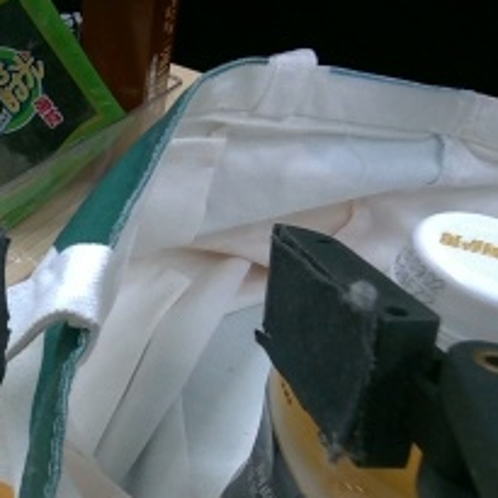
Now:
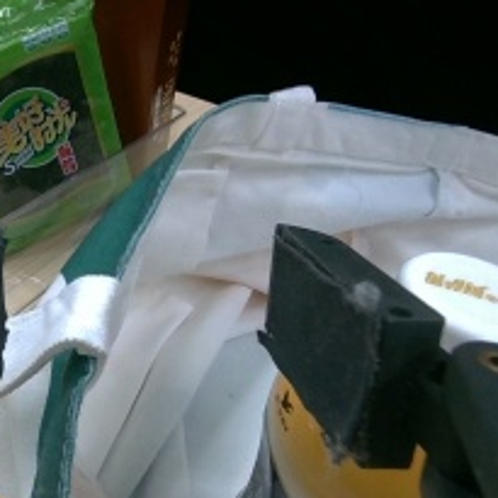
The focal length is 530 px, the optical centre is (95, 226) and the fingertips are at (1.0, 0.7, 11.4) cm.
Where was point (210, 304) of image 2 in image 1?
[208, 278]
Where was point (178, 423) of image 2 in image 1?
[177, 398]
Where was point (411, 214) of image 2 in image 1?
[415, 183]
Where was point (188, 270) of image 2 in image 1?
[185, 243]
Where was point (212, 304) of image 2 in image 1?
[211, 278]
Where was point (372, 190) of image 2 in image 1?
[375, 158]
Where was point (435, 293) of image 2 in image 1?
[451, 255]
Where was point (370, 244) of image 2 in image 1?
[372, 214]
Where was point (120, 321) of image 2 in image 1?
[114, 293]
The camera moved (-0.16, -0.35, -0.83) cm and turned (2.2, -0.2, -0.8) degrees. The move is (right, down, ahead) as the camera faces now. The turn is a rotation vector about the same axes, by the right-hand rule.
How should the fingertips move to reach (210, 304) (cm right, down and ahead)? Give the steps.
In image 1: (208, 278)
Lens distortion: small
With the camera's turn undone = (208, 278) rotated by (-2.2, 0.2, 0.8) degrees = (210, 300)
Disparity in y = 300 − 304 = -4 px, too small to triangulate
Estimated depth ≈ 32.4 cm
Right of the camera = (x − centre x) × depth / focal length = (210 − 95) × 32.4 / 530 = 7.0 cm
Down from the camera = (y − centre y) × depth / focal length = (304 − 226) × 32.4 / 530 = 4.8 cm
Offset = (right, down, depth) − fingertips = (7.0, 4.8, 32.4) − (1.0, 0.7, 11.4) = (6.0, 4.1, 21.0) cm
If I closed now, would that point be between the fingertips? no
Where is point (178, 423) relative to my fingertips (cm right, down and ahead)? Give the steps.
In image 1: (177, 398)
Lens distortion: small
With the camera's turn undone = (177, 398) rotated by (-2.2, 0.2, 0.8) degrees = (177, 422)
Disparity in x = 177 − 178 = -1 px, too small to triangulate
Estimated depth ≈ 26.3 cm
Right of the camera = (x − centre x) × depth / focal length = (178 − 95) × 26.3 / 530 = 4.1 cm
Down from the camera = (y − centre y) × depth / focal length = (423 − 226) × 26.3 / 530 = 9.8 cm
Offset = (right, down, depth) − fingertips = (4.1, 9.8, 26.3) − (1.0, 0.7, 11.4) = (3.1, 9.1, 14.9) cm
If I closed now, would that point be between the fingertips? no
